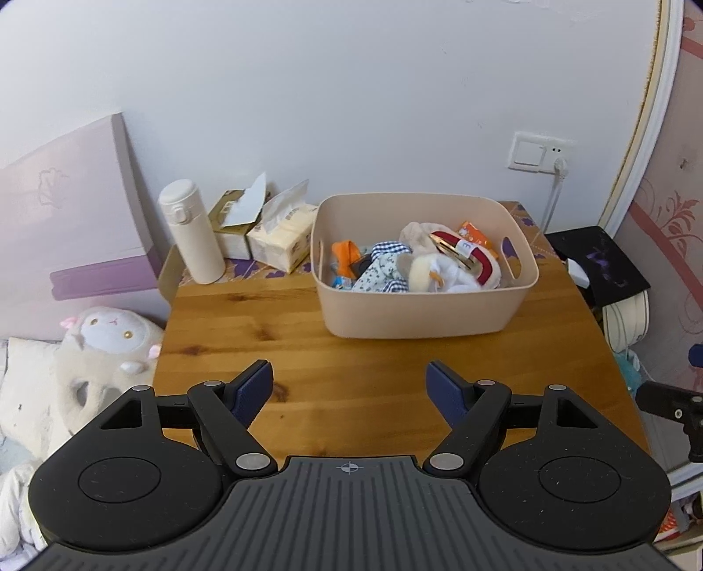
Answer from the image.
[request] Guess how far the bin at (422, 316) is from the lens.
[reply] Roughly 40.0 centimetres
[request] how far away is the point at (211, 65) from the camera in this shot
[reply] Roughly 43.2 centimetres
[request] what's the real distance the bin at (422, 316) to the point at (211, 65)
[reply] Roughly 54.0 centimetres
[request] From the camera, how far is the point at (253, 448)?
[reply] Roughly 6.5 centimetres
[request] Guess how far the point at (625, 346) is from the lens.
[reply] Roughly 58.4 centimetres
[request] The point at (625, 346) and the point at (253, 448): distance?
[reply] Roughly 87.8 centimetres
